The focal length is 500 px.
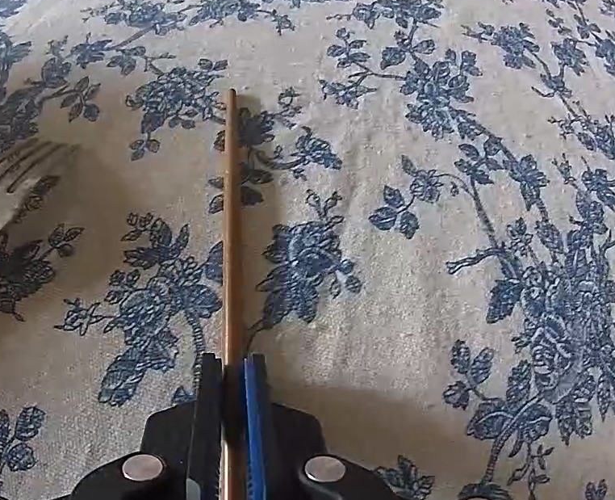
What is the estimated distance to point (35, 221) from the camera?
0.145m

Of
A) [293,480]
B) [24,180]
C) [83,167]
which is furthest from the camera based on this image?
[83,167]

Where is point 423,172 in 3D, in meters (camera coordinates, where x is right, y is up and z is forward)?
(0.042, 0.028, 0.176)

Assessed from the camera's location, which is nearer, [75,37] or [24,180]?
[24,180]

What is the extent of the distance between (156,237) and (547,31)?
25.2cm

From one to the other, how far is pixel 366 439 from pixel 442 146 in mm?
113

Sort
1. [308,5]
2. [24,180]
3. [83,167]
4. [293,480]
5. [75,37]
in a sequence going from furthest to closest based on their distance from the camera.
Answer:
1. [308,5]
2. [75,37]
3. [83,167]
4. [24,180]
5. [293,480]

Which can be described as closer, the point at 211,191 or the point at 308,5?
the point at 211,191

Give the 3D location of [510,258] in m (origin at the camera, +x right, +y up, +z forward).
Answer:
(0.071, -0.003, 0.162)

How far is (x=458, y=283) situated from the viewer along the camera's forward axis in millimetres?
154

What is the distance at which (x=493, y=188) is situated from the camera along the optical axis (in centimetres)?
17.7

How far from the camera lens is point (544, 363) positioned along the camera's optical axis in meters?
0.143

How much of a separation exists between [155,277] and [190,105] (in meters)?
0.074

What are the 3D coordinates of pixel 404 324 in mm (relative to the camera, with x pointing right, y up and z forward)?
(29, -22, 144)

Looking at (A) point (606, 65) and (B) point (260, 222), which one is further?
(A) point (606, 65)

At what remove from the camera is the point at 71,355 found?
0.125 meters

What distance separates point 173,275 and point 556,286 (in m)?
0.128

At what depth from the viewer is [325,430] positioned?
0.125m

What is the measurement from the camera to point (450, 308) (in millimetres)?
149

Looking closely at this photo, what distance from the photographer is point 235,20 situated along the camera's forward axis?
21.2 centimetres

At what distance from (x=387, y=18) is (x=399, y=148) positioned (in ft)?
0.300

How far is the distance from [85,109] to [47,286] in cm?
7.7

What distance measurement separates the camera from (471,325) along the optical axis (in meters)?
0.147
